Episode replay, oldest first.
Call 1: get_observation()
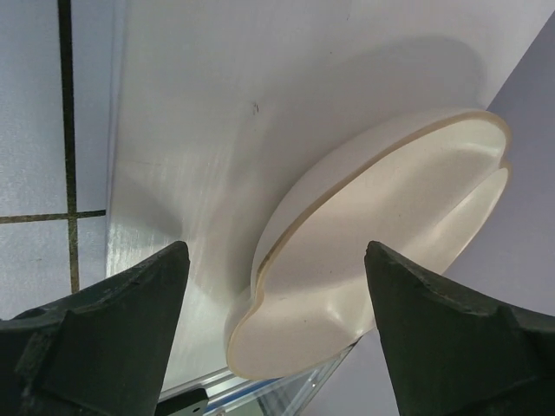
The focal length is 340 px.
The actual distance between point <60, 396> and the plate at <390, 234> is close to 18.3 cm.
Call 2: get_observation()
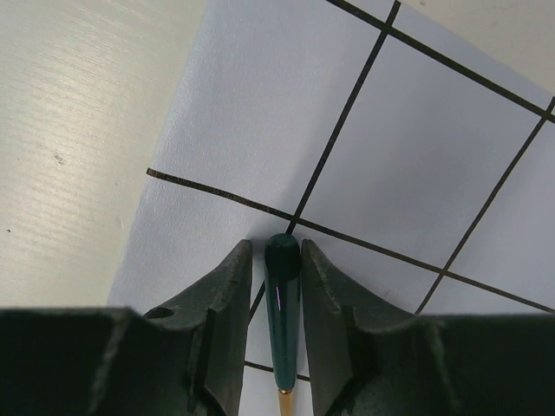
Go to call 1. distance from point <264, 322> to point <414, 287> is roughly 15.1 cm
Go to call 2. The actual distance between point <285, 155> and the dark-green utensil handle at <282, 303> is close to 6.6 cm.
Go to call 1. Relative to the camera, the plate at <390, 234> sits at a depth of 20.9 cm.
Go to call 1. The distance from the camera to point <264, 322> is 22.7 cm.
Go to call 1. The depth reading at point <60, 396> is 6.5 cm.
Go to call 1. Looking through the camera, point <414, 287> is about 9.5 cm away.
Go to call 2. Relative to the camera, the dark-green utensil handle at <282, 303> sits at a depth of 15.3 cm.
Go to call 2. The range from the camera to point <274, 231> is 15.1 cm.
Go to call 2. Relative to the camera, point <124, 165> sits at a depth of 13.4 cm.
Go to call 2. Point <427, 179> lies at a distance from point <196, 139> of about 10.1 cm.
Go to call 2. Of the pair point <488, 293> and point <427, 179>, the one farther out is point <488, 293>.
